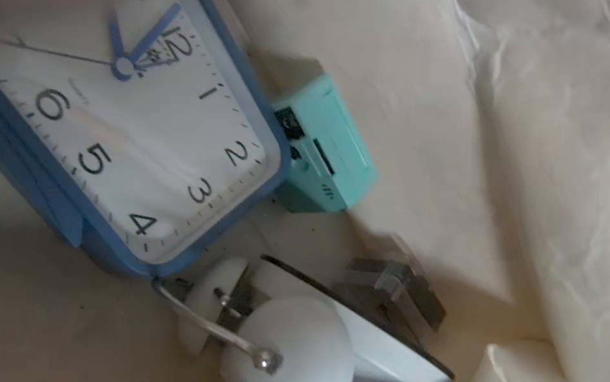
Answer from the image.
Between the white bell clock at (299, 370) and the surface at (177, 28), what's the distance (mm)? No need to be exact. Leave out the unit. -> 154
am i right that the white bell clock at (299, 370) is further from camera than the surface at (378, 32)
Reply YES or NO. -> NO.
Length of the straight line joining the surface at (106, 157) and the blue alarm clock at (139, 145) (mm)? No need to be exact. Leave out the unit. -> 14
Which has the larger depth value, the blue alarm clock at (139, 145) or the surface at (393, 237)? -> surface at (393, 237)
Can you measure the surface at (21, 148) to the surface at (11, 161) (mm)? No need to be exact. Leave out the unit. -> 5
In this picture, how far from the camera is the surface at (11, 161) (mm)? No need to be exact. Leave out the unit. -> 166
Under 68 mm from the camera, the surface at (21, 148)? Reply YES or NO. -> NO.
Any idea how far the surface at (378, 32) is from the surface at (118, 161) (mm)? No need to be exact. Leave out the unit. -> 142
